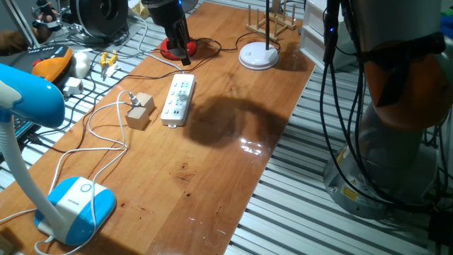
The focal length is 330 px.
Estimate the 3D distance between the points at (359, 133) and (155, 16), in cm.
51.4
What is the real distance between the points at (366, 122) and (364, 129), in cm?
1.7
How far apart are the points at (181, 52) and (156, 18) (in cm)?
9.3
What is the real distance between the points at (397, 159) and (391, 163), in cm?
1.4
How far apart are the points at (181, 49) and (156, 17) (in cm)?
9.2
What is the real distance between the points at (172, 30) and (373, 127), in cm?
48.8
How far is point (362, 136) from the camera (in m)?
0.69
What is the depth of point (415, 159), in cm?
65.5
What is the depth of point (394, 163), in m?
0.65
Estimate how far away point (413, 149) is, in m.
0.65
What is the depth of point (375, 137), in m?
0.67
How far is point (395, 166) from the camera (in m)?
0.66
